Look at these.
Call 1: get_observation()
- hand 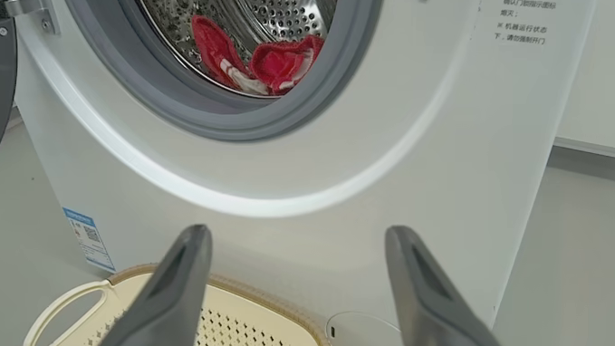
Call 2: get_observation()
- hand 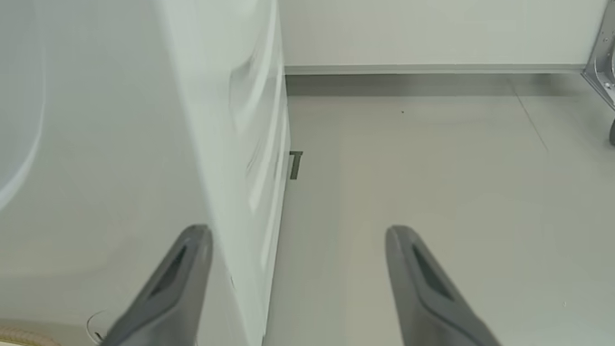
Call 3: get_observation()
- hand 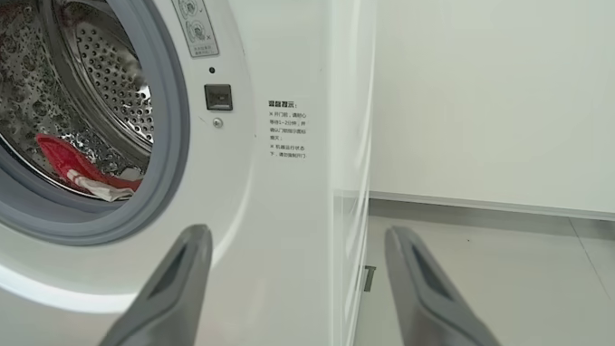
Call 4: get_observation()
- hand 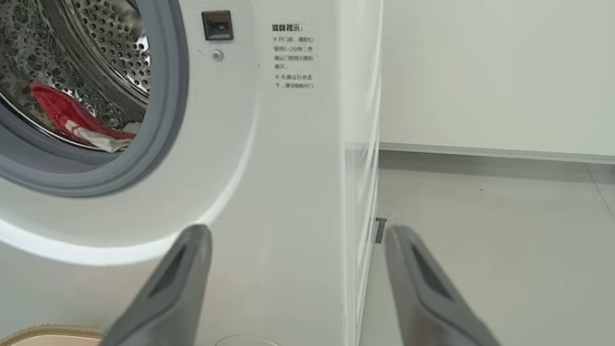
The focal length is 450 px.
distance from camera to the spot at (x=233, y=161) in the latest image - 14.1 inches
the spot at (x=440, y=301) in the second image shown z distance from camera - 3.2 inches
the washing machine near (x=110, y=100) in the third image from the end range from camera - 9.2 inches
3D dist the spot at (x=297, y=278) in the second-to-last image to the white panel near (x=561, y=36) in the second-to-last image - 25.3 inches
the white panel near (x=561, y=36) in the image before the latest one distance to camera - 29.6 inches
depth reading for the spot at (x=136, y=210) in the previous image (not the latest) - 15.3 inches
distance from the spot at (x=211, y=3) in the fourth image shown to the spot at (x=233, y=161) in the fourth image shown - 4.7 inches
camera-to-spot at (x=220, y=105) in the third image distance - 13.1 inches
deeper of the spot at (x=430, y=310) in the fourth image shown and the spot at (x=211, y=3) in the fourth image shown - the spot at (x=211, y=3) in the fourth image shown
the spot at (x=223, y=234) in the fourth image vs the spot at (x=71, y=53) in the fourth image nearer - the spot at (x=223, y=234) in the fourth image
